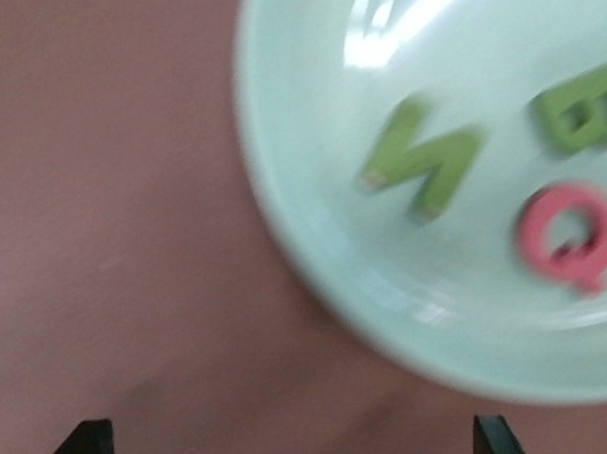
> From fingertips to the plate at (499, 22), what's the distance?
0.138m
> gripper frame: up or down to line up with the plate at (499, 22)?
up
